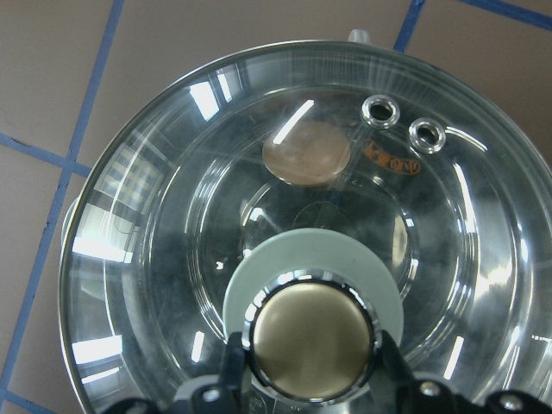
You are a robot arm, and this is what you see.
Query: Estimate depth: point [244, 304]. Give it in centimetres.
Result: 16.2 cm.
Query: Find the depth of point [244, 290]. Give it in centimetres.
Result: 16.3 cm.
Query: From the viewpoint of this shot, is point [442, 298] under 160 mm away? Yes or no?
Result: No.
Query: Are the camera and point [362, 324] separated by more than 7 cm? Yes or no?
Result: Yes.
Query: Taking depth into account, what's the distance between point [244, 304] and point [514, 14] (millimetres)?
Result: 310 mm.
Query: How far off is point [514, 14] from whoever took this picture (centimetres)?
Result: 30.9 cm.
